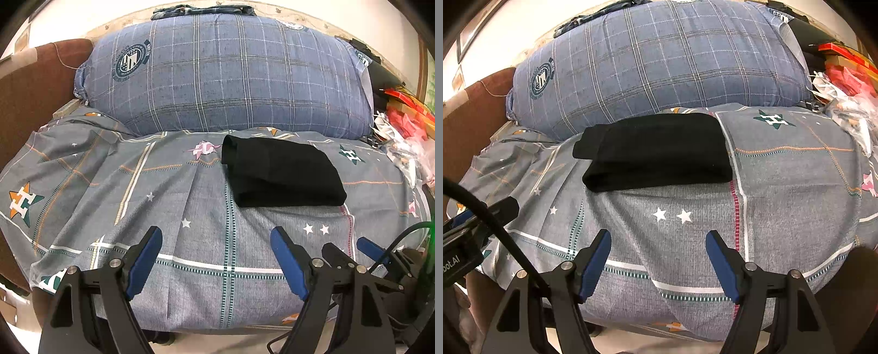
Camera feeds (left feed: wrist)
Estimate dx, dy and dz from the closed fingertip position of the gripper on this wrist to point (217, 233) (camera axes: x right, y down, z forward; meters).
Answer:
(0.001, 0.041, 0.113)

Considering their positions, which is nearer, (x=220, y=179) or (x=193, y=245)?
(x=193, y=245)

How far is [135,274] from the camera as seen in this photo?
0.222ft

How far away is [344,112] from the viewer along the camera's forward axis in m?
0.493

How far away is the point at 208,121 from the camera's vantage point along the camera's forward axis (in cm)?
53.1

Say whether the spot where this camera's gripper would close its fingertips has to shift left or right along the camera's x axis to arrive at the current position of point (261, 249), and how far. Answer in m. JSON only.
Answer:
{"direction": "right", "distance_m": 0.065}

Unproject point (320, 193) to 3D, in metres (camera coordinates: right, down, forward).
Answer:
(0.177, 0.017, 0.245)

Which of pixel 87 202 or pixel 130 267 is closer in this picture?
pixel 130 267

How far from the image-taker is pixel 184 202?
28.0 cm

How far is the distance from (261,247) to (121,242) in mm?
217

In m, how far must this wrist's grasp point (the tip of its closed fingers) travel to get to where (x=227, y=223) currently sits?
0.129

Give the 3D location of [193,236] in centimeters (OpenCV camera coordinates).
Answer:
(-3.4, 8.0, 24.1)

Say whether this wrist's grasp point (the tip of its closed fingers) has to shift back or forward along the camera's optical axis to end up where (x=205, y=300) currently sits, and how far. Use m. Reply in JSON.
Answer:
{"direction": "forward", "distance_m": 0.051}

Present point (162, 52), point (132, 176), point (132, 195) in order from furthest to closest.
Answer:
point (162, 52), point (132, 176), point (132, 195)

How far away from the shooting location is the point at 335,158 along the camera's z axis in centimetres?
37.1

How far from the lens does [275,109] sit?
509 mm

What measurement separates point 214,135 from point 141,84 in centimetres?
31.4

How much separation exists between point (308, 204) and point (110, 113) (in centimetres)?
65.9

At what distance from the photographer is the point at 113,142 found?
445 mm

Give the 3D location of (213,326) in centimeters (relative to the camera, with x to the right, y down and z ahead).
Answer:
(-0.4, 19.7, 16.8)

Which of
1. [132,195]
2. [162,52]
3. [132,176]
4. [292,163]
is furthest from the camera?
[162,52]

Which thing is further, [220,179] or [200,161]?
[200,161]

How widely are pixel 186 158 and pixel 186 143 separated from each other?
0.084 m

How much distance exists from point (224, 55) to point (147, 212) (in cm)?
51.6

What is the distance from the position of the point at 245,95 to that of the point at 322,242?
47.2 centimetres

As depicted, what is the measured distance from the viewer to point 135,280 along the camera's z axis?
0.216 feet

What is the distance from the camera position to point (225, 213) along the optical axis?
0.267 metres
